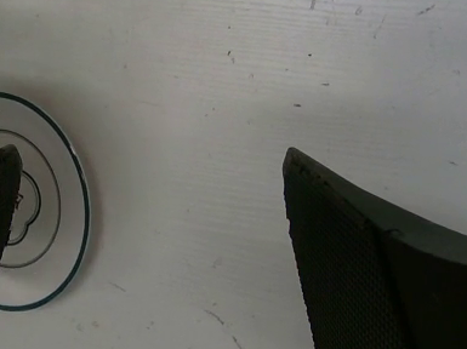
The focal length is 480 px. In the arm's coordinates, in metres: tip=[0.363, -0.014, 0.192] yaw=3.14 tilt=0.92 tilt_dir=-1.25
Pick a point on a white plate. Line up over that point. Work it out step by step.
White plate: pixel (41, 261)
Where the gripper would land: (267, 123)
Error right in the picture: about -0.188 m
Error up in the picture: about -0.122 m
Picture right, in the arm's axes = (cos(yaw), sin(yaw)) = (cos(3.14), sin(3.14)) = (-1.000, 0.002)
Picture up, in the arm's axes = (-sin(yaw), cos(yaw)) = (-0.002, -1.000)
Move = error right * picture right + error up * picture up = -0.188 * (-1.000, 0.002) + (-0.122) * (-0.002, -1.000) = (0.188, 0.122) m
Target = tip + move = (0.363, -0.014) + (0.188, 0.122) = (0.551, 0.108) m
Distance to move = sqrt(0.188^2 + 0.122^2) = 0.224 m
Lined up already (within 0.02 m)? 0.224 >= 0.02, so no
